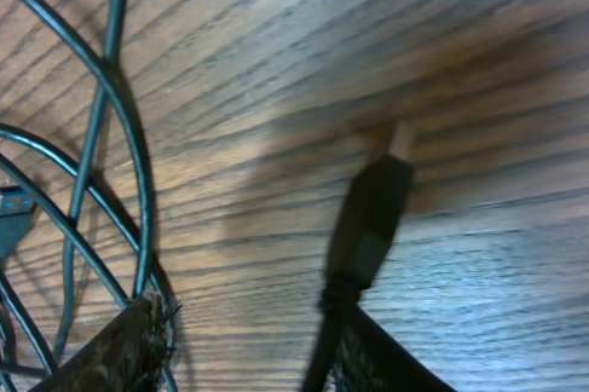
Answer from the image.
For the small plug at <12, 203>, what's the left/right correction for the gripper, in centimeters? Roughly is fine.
left by 10cm
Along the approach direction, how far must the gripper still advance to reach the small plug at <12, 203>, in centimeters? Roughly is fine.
roughly 6cm
